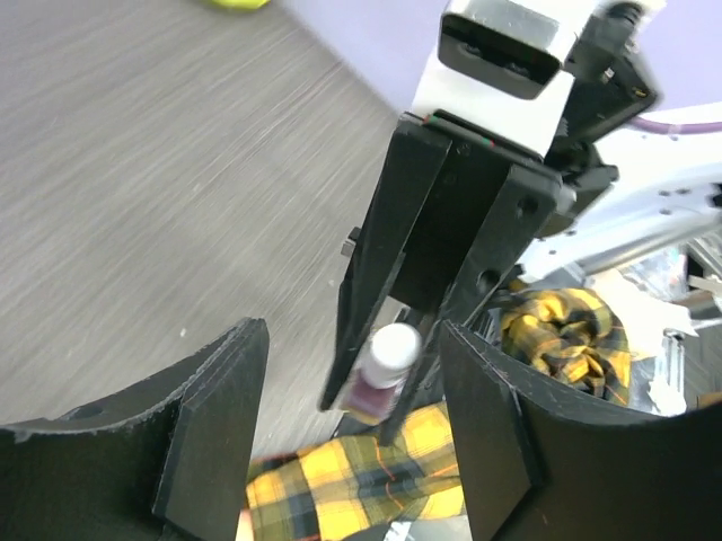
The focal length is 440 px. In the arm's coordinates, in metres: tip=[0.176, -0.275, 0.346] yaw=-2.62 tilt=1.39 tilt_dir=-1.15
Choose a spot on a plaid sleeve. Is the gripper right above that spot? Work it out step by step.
Plaid sleeve: pixel (346, 485)
Where the gripper would land: (186, 440)
Offset right in the image ≈ 0.144 m
Offset up in the image ≈ -0.037 m
Image right, in the arm's axes = (cos(yaw), sin(yaw)) = (cos(-2.62), sin(-2.62)) = (-0.867, -0.498)
Image up, in the arm's axes = (-sin(yaw), cos(yaw)) = (0.498, -0.867)
Move = offset right × image right + offset up × image up = 0.144 × (-0.867, -0.498) + (-0.037) × (0.498, -0.867) = (-0.143, -0.040) m
Goal = tip + move = (0.176, -0.275) + (-0.143, -0.040) = (0.033, -0.315) m
Length of the move = √((-0.143)² + (-0.040)²) = 0.148 m
Lined up (within 0.02 m)? 0.148 ≥ 0.02, so no
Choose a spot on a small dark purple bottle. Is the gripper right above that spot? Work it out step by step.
Small dark purple bottle: pixel (392, 352)
Where the gripper would land: (186, 440)
Offset right in the image ≈ 0.013 m
Offset up in the image ≈ -0.007 m (as if seen from straight overhead; perspective puts the point's pixel above the landing spot)
Image right, in the arm's axes = (cos(yaw), sin(yaw)) = (cos(-2.62), sin(-2.62)) = (-0.867, -0.498)
Image up, in the arm's axes = (-sin(yaw), cos(yaw)) = (0.498, -0.867)
Move = offset right × image right + offset up × image up = 0.013 × (-0.867, -0.498) + (-0.007) × (0.498, -0.867) = (-0.015, 0.000) m
Goal = tip + move = (0.176, -0.275) + (-0.015, 0.000) = (0.161, -0.275) m
Length of the move = √((-0.015)² + 0.000²) = 0.015 m
Lined up (within 0.02 m)? 0.015 < 0.02, so yes
